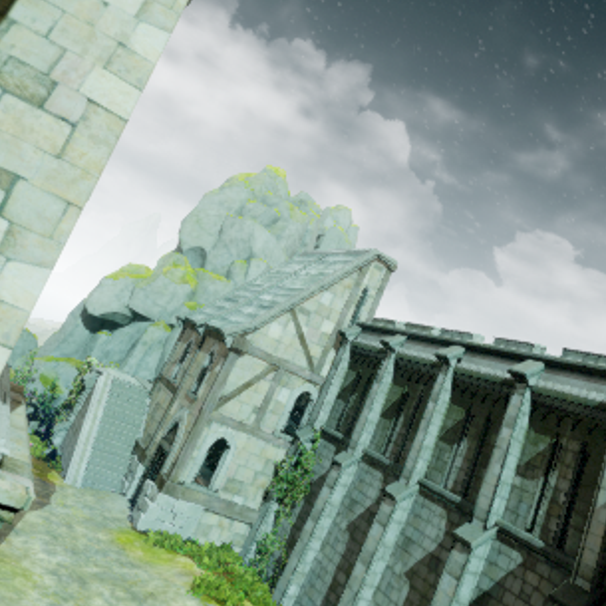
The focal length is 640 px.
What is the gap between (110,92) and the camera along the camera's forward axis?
22.9 ft

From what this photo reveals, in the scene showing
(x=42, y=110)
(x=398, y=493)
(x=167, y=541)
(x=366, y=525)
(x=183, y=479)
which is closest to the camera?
(x=42, y=110)

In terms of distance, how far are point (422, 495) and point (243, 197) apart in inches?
1167

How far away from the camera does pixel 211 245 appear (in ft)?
146

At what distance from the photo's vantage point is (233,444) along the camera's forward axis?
27336mm

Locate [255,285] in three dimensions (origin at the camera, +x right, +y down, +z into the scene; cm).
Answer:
(-229, -121, 3447)

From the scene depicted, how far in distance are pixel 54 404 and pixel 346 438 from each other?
70.5 feet

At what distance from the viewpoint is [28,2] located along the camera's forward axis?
6.64m

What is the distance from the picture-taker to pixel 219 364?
27.6m

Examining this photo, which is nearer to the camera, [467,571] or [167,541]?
[467,571]

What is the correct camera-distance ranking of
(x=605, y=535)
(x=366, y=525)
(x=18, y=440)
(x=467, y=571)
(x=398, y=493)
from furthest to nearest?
(x=366, y=525) → (x=398, y=493) → (x=467, y=571) → (x=605, y=535) → (x=18, y=440)

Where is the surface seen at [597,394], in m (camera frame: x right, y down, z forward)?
(7.58, 2.27, 16.15)

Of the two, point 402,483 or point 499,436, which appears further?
point 402,483

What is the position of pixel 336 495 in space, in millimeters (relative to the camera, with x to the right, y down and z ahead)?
(1401, 6472, 24144)

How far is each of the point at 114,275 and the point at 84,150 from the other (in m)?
36.4

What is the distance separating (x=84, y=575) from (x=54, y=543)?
1.97 metres

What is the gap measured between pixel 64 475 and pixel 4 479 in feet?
80.1

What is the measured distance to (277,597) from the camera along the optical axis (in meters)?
23.9

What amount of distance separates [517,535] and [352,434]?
29.1ft

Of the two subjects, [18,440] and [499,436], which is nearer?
[18,440]

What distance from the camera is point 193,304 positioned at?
41.4 meters

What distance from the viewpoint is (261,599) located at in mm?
22343

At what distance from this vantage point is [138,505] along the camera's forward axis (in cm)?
2698
